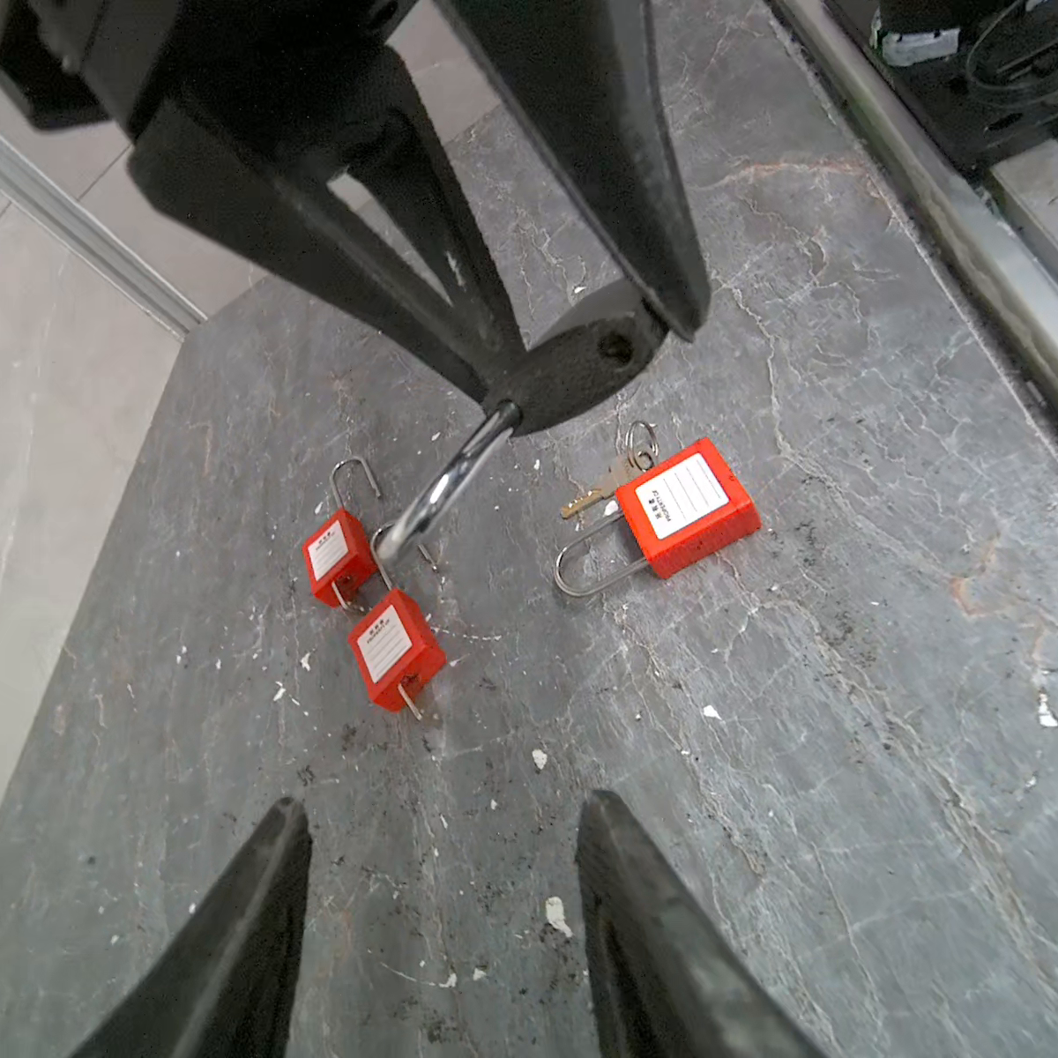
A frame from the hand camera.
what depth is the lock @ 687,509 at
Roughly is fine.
around 10 inches
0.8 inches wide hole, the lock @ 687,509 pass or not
no
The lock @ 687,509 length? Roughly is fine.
around 4 inches
